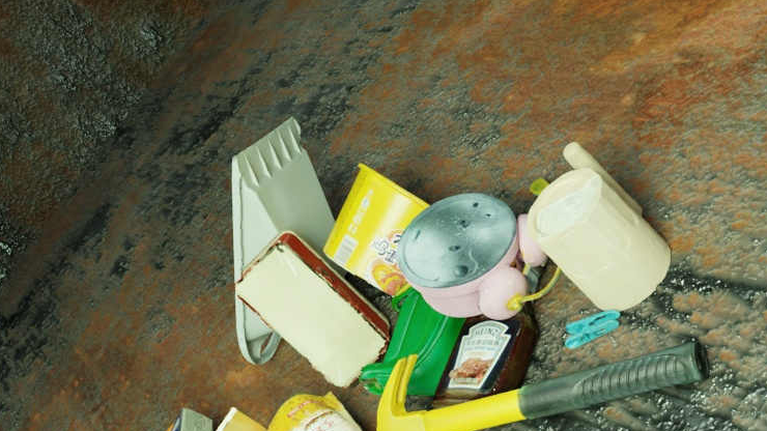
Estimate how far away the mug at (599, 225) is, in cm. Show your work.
Edge pixels: (535, 180), (647, 297)
True size ≈ 14.2 cm
Size in the image = √((647 - 535)² + (297 - 180)²) = 162 px
Focal length ≈ 950 px
Distance = focal length × true size / size in the image = 950 × 14.2 / 162 = 83.3 cm
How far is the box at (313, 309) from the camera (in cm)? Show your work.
Edge pixels: (257, 255), (372, 363)
True size ≈ 17.2 cm
Size in the image = √((372 - 257)² + (363 - 255)²) = 158 px
Distance = focal length × true size / size in the image = 950 × 17.2 / 158 = 103.4 cm
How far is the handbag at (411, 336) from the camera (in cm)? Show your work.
Edge pixels: (419, 293), (374, 394)
True size ≈ 11.4 cm
Size in the image = √((419 - 374)² + (394 - 293)²) = 111 px
Distance = focal length × true size / size in the image = 950 × 11.4 / 111 = 97.6 cm
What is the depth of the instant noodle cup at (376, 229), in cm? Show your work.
Edge pixels: (400, 187), (361, 278)
True size ≈ 11.4 cm
Size in the image = √((400 - 361)² + (278 - 187)²) = 99 px
Distance = focal length × true size / size in the image = 950 × 11.4 / 99 = 109.4 cm
